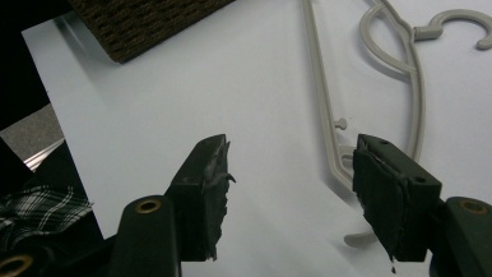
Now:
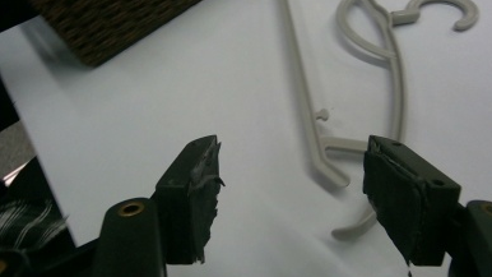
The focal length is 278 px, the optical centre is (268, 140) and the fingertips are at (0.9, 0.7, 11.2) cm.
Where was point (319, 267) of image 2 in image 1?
[329, 270]
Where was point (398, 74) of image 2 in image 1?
[417, 88]
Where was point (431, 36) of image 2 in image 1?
[452, 53]
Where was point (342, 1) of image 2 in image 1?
[365, 14]
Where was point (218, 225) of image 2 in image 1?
[232, 224]
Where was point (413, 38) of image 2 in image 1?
[434, 55]
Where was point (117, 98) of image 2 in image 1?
[143, 95]
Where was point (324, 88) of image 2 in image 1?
[343, 98]
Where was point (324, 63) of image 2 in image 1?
[345, 73]
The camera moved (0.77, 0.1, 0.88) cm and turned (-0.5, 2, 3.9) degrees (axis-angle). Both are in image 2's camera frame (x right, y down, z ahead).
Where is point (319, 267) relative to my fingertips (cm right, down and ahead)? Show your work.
Same point in image 1: (329, 270)
Lens distortion: small
With the camera's turn undone = (329, 270) rotated by (0.5, -2, -3.9) degrees = (327, 262)
Disparity in x = 327 - 319 = 8 px, too small to triangulate
Depth by eye ≈ 17.0 cm
Right of the camera = (x - centre x) · depth / focal length = (319 - 268) · 17.0 / 278 = 3.1 cm
Down from the camera = (y - centre y) · depth / focal length = (267 - 140) · 17.0 / 278 = 7.8 cm
From the fingertips = (right, down, depth) - fingertips = (3.1, 7.8, 17.0) - (0.9, 0.7, 11.2) = (2.2, 7.1, 5.8) cm
Would closing now pinch that exact spot? no
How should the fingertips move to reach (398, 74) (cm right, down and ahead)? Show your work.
Same point in image 1: (417, 88)
Lens distortion: small
With the camera's turn undone = (417, 88) rotated by (0.5, -2, -3.9) degrees = (401, 77)
Disparity in x = 401 - 398 = 3 px, too small to triangulate
Depth by eye ≈ 24.2 cm
Right of the camera = (x - centre x) · depth / focal length = (398 - 268) · 24.2 / 278 = 11.3 cm
Down from the camera = (y - centre y) · depth / focal length = (74 - 140) · 24.2 / 278 = -5.7 cm
From the fingertips = (right, down, depth) - fingertips = (11.3, -5.7, 24.2) - (0.9, 0.7, 11.2) = (10.4, -6.4, 13.0) cm
Would closing now pinch that exact spot? no
